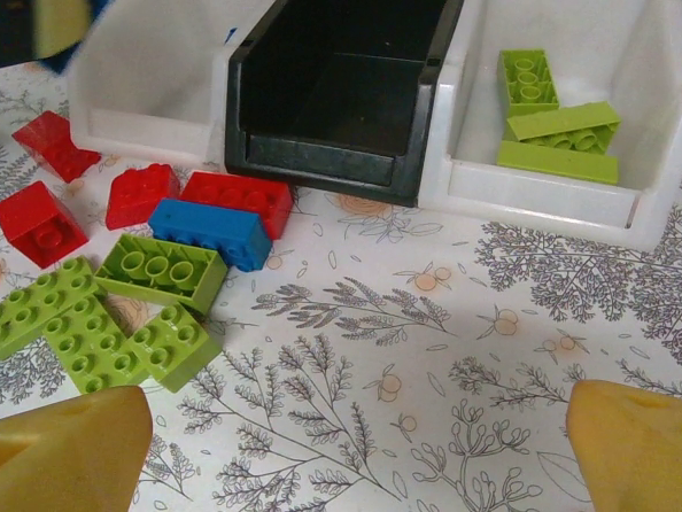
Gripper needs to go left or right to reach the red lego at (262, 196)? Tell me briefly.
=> Going by the photo, left.
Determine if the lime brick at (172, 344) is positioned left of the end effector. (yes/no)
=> yes
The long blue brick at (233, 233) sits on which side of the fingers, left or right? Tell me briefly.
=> Left!
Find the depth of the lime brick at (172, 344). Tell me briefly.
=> About 222 mm from the camera.
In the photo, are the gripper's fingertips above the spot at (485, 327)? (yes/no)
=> No.
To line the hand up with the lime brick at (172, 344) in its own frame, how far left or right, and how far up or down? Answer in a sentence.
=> To line the gripper up with the lime brick at (172, 344) in its own frame, it should move 90 mm to the left and 71 mm down.
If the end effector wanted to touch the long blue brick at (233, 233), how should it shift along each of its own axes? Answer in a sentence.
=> The gripper should go 65 mm to the left, 30 mm down and 152 mm forward.
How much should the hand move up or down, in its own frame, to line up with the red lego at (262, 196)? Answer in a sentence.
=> For the arm to point straight at the red lego at (262, 196), its up/down shift in the end effector's frame is 21 mm down.
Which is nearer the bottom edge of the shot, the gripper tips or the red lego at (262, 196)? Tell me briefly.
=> The gripper tips are nearer the bottom of the shot than the red lego at (262, 196).
